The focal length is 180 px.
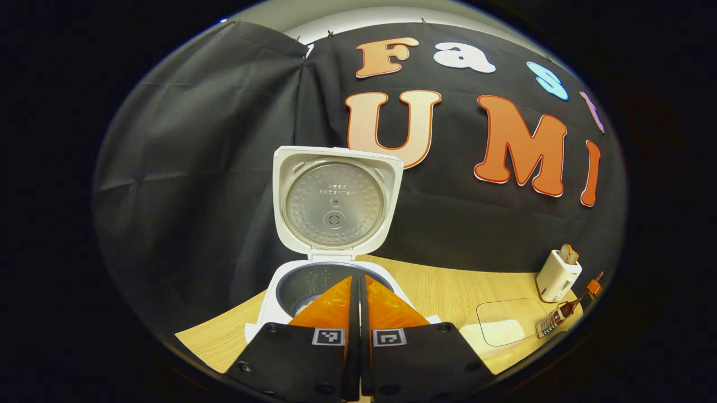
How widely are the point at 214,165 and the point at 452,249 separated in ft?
3.021

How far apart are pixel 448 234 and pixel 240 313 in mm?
704

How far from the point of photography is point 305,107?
0.722m

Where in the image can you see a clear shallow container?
(507, 327)

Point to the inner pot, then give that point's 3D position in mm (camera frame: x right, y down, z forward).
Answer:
(305, 291), at (-122, 223, 352)

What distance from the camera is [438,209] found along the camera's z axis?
54.0 cm

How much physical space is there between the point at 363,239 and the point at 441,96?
538mm

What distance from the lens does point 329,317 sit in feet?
0.277

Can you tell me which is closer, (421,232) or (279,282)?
(279,282)

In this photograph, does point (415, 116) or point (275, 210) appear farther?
point (415, 116)

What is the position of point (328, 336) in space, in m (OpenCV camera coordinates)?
(-0.014, 0.069, 0.060)

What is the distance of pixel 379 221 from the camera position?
0.386m

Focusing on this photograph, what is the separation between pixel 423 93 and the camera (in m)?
0.447

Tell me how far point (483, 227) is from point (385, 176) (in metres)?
0.415

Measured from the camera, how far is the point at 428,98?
0.443m

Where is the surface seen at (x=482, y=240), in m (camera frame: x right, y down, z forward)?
(0.425, 0.139, 0.502)

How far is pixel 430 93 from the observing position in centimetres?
43.4

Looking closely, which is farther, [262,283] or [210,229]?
[262,283]

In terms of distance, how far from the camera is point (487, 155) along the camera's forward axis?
40.9cm

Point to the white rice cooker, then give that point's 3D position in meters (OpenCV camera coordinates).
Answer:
(330, 268), at (-0.064, 0.164, 0.379)
